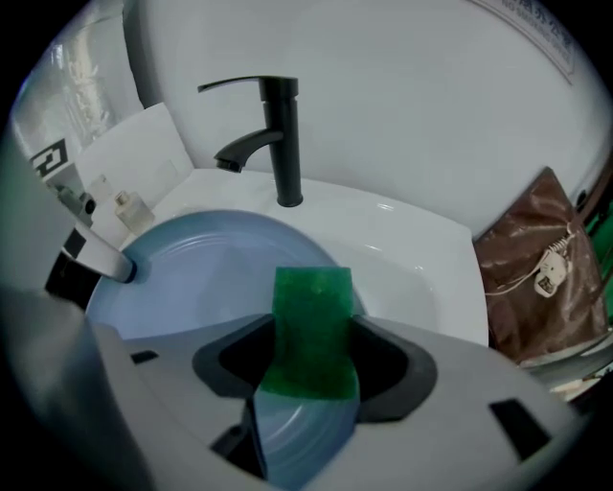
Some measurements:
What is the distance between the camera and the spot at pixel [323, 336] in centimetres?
8.7 cm
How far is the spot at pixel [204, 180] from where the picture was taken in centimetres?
31.3 cm
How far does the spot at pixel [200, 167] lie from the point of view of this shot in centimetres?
35.0 cm
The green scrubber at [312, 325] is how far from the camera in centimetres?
8.9 cm
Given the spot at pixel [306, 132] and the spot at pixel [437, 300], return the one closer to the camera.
the spot at pixel [437, 300]
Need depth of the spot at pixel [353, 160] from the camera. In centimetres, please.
22.9 cm
